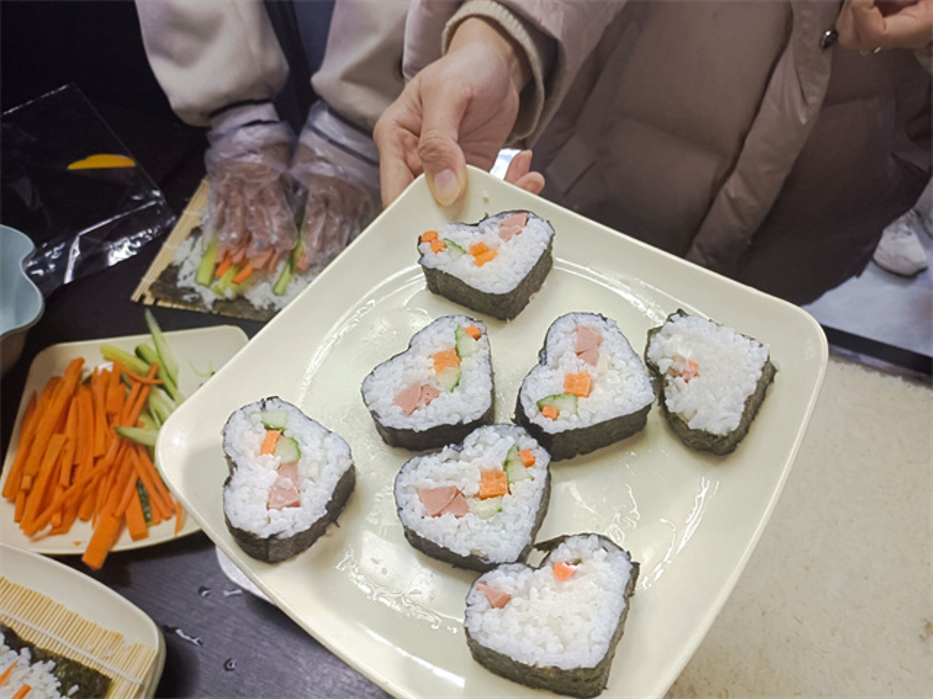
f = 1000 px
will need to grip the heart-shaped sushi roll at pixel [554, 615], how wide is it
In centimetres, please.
6.8 centimetres
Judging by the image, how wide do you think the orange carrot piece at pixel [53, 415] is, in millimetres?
9 millimetres
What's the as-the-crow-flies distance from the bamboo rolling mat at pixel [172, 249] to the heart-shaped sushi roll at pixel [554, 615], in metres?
0.460 metres
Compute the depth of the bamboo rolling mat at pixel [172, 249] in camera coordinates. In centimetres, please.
77.6 centimetres
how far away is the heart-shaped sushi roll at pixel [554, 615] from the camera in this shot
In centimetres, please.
45.7 centimetres
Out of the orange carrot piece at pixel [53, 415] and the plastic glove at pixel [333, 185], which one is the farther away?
The plastic glove
